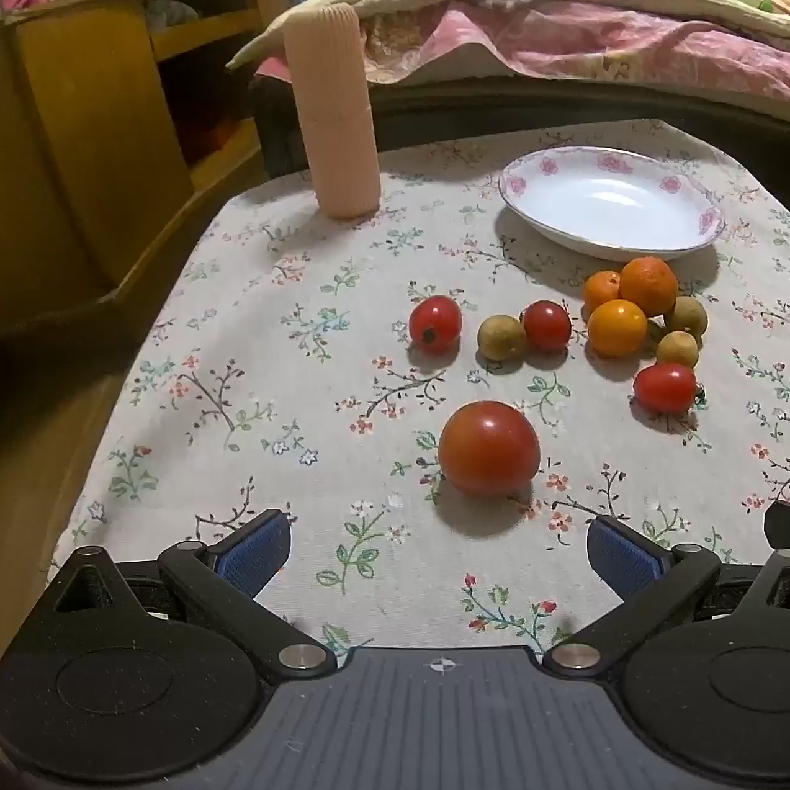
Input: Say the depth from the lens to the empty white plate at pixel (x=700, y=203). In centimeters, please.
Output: about 32.3 centimeters
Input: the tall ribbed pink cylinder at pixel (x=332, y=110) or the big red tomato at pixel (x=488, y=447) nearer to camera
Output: the big red tomato
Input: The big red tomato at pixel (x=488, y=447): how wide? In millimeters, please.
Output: about 43 millimeters
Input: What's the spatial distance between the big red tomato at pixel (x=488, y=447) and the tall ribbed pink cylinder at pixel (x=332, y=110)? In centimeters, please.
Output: about 29.0 centimeters
